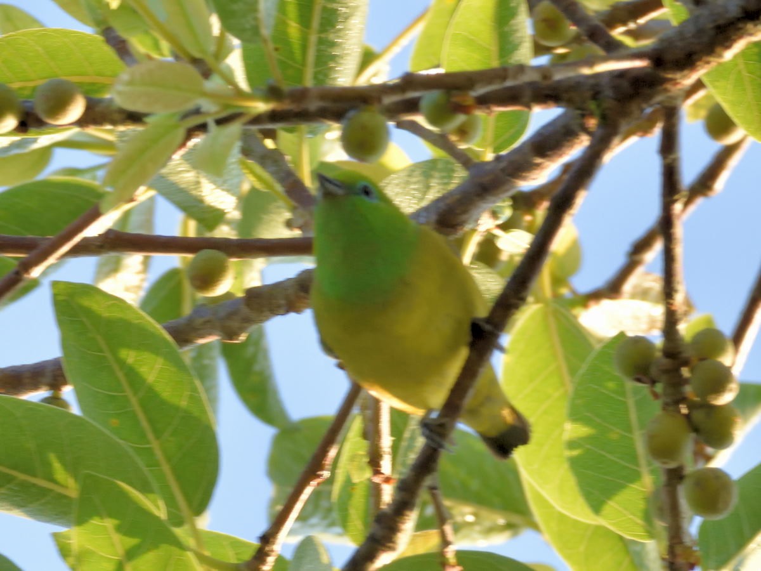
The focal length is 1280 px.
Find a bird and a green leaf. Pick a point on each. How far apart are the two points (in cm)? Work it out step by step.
Bird: at (399, 309), depth ≈ 39.6 cm
Green leaf: at (140, 391), depth ≈ 39.3 cm
Offset in the image plane ≈ 8.3 cm
Depth offset = 39.6 - 39.3 = 0.3 cm
Straight-line distance = √(offset in the image plane² + depth offset²) = √(8.3² + 0.3²) = 8.3 cm
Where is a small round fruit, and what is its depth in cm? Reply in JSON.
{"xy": [668, 438], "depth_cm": 34.1}
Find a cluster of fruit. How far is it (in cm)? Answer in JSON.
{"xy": [692, 416], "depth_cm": 35.0}
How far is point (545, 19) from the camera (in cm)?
45.5
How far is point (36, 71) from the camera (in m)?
0.421
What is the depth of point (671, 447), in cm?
34.1
